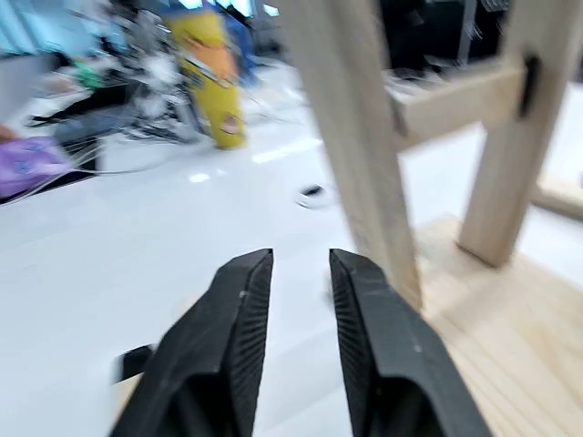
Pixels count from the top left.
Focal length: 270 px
State how much farther from the camera pixel (430,318) is than pixel (355,293).
=> Depth difference is 124 millimetres.
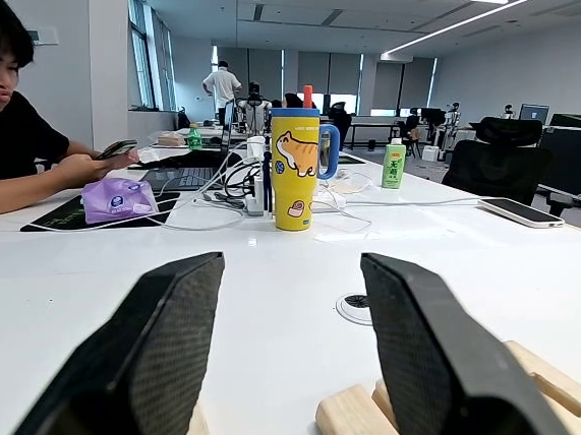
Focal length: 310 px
State how much farther from the camera pixel (112,208) is than pixel (301,244).
=> Depth difference is 83 millimetres.
